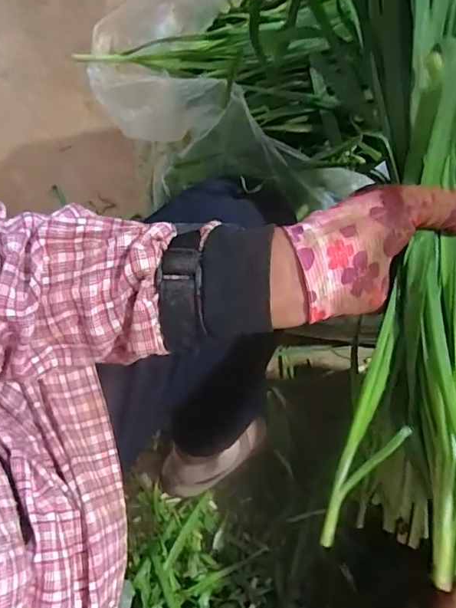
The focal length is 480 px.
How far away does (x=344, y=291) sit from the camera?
29.0cm

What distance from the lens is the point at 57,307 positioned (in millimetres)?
290

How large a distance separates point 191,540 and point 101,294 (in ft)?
1.64

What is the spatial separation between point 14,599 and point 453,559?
24.6cm

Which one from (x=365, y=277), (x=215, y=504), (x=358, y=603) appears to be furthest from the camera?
(x=215, y=504)

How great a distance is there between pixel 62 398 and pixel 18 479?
91 mm

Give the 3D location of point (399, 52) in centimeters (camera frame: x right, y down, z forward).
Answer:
(9.9, -14.7, 30.6)

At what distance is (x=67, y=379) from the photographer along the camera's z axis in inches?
15.03

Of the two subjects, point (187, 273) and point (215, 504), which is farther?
point (215, 504)

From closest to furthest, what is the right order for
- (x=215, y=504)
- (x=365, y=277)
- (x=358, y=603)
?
(x=365, y=277) → (x=358, y=603) → (x=215, y=504)

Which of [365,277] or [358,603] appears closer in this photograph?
[365,277]

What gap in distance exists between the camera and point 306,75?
502 millimetres

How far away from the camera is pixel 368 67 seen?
332 mm

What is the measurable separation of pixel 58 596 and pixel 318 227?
0.27 metres

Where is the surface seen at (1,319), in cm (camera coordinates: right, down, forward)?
(-13.5, 1.0, 27.2)

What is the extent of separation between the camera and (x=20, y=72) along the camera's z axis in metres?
1.10

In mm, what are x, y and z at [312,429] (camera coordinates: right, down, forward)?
(119, 191, 720)

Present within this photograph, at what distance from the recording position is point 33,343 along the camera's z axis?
301 mm

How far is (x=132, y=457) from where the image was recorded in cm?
71.9

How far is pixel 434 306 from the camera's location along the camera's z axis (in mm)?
297

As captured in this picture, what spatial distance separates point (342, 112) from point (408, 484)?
0.33 m

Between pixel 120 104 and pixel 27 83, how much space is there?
749 millimetres
